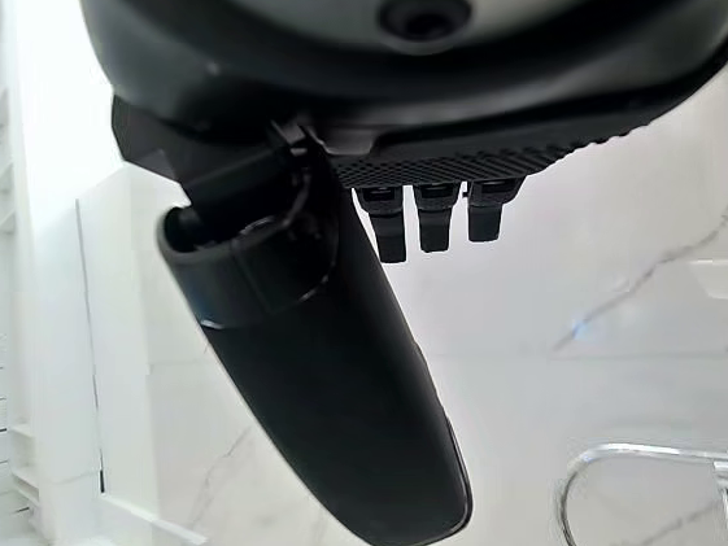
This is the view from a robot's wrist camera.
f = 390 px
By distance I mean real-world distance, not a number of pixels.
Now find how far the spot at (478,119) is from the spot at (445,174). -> 30 millimeters.
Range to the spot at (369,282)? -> 65 millimeters.
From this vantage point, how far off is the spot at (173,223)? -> 59 millimeters.
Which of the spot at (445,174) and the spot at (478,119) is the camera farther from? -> The spot at (445,174).
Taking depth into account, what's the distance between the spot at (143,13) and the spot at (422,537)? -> 96 millimeters.
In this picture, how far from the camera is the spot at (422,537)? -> 79 millimeters.
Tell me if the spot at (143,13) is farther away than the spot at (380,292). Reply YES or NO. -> NO.
